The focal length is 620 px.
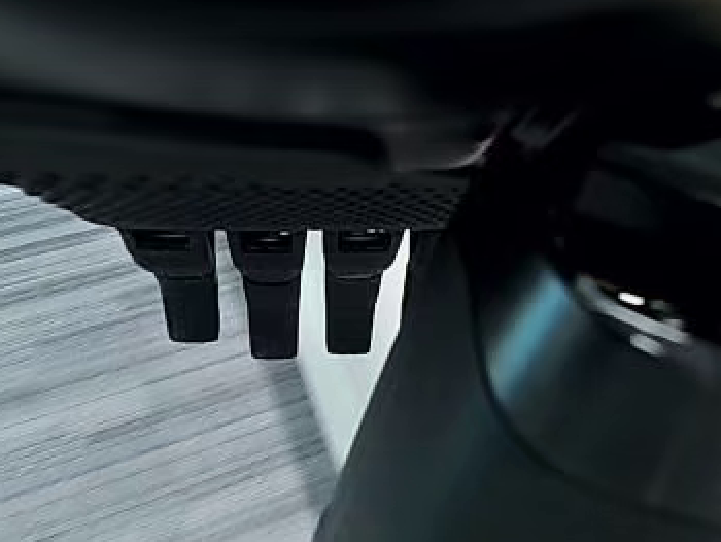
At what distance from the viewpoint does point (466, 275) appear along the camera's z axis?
0.207ft

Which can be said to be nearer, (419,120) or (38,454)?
(419,120)

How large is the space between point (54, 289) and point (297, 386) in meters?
0.279

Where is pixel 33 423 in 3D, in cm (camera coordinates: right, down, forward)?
(-32.7, 15.3, 60.4)

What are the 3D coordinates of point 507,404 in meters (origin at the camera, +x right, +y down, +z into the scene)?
(0.013, 0.012, 0.057)

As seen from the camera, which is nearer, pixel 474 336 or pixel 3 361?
pixel 474 336

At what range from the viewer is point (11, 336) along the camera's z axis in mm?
627

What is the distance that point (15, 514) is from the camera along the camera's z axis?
0.572 meters

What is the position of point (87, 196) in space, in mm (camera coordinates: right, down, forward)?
(-35, -10, 79)

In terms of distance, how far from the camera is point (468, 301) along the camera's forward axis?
0.062 meters

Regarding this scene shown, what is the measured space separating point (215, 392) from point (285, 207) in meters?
0.590

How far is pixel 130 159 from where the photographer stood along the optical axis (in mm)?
63

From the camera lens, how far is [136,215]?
0.086m

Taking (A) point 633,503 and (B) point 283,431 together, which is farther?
(B) point 283,431

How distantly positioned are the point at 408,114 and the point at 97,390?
25.39 inches

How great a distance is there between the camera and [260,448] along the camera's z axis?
0.629 meters

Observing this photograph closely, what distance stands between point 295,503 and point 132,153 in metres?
0.608

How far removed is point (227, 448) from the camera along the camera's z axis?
62.4cm

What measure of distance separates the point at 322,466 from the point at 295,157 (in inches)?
24.03

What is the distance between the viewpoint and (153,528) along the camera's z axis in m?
0.587
